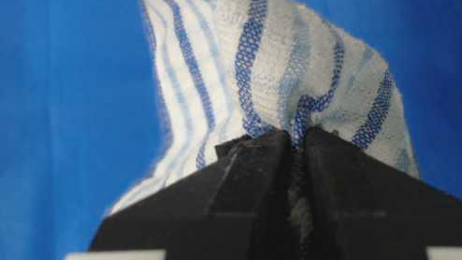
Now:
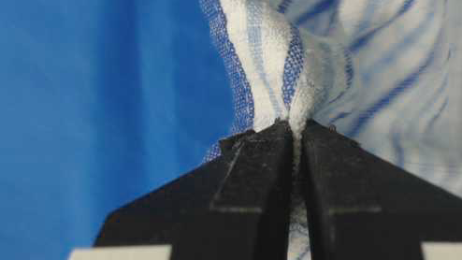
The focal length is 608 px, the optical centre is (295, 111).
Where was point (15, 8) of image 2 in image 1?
out of view
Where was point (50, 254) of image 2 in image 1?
out of view
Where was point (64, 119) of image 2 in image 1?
out of view
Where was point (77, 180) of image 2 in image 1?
out of view
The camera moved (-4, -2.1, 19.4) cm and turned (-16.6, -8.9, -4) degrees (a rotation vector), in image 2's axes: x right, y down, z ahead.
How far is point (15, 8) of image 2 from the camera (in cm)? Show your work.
Same point in image 1: out of view, so can't triangulate
Depth ≈ 32.6 cm
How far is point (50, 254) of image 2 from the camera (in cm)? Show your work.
Same point in image 1: out of view, so can't triangulate
Depth ≈ 30.2 cm
